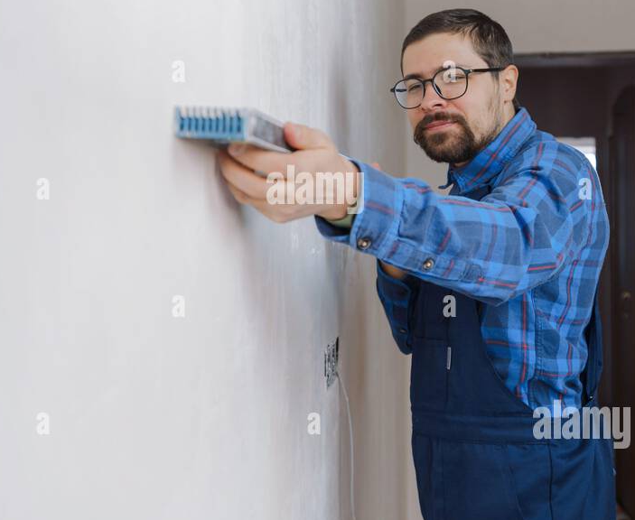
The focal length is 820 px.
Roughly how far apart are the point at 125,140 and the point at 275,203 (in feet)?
0.74

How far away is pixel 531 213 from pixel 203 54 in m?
0.54

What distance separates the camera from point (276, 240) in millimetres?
1019

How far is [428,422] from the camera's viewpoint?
1.50 meters

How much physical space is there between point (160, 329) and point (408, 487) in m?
3.22

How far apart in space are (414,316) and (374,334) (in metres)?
0.80

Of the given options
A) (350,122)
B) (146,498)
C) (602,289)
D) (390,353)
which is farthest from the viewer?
(602,289)

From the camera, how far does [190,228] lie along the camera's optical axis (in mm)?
686

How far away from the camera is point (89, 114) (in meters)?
0.51

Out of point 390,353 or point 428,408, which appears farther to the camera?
point 390,353

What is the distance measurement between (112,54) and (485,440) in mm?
1071

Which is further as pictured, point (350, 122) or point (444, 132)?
point (350, 122)

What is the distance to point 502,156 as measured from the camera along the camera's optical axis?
1.43 metres

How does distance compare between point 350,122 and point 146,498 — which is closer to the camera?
point 146,498

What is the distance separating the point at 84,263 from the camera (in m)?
0.51

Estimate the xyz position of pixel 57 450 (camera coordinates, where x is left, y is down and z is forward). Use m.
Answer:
(0.15, 0.11, 0.48)

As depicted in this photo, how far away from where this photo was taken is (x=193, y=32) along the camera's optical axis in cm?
68

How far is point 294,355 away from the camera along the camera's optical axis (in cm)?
114

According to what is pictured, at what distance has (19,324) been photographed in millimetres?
444

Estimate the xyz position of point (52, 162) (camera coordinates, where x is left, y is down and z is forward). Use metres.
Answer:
(0.15, -0.06, 0.47)

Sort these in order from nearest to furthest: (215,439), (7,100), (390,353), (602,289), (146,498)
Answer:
(7,100), (146,498), (215,439), (390,353), (602,289)

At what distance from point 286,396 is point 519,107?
729mm

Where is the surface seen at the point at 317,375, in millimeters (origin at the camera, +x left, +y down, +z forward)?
(0, 188, 1347)
